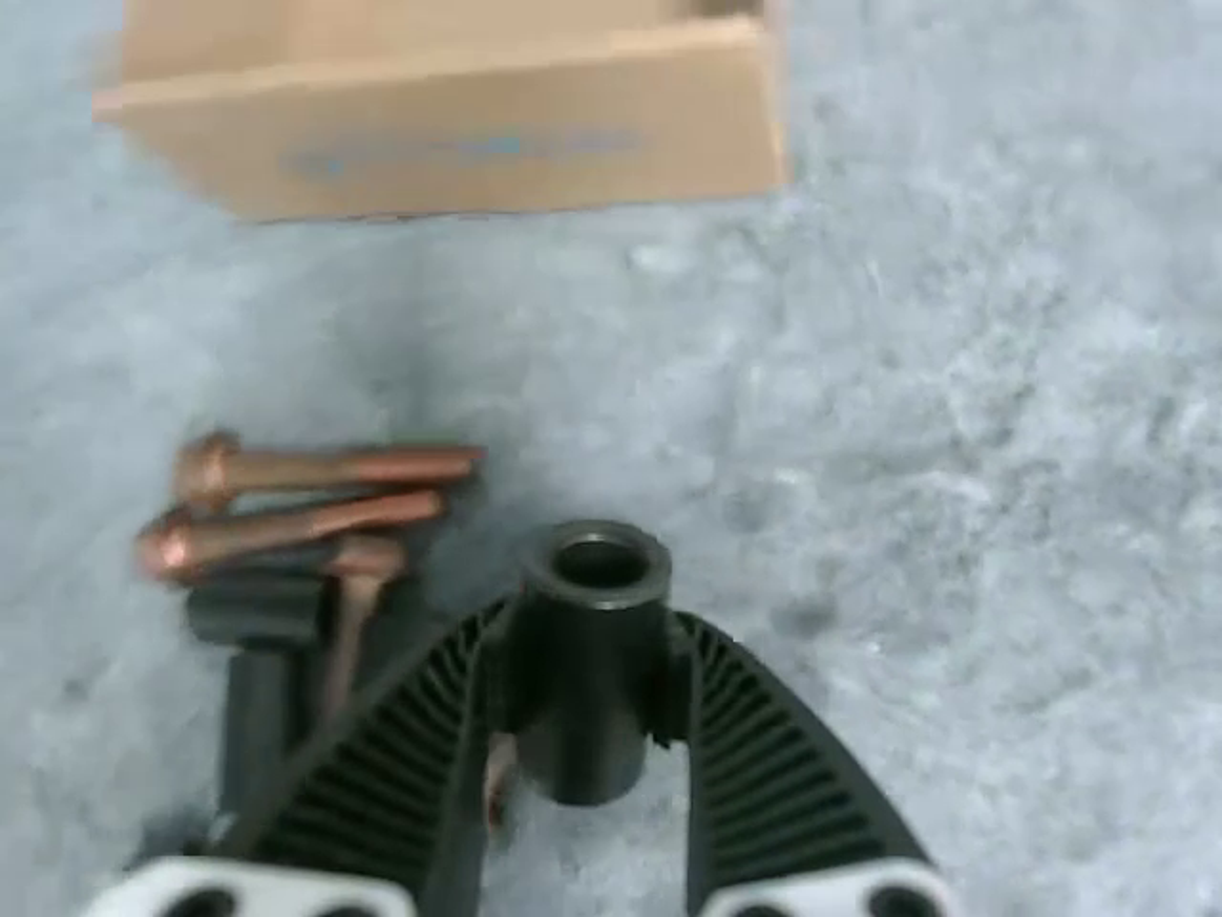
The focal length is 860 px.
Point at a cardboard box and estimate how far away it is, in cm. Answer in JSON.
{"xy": [287, 106], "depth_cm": 17.6}
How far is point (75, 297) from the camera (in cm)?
24.8
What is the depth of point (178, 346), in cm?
23.4
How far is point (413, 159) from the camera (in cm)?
19.1
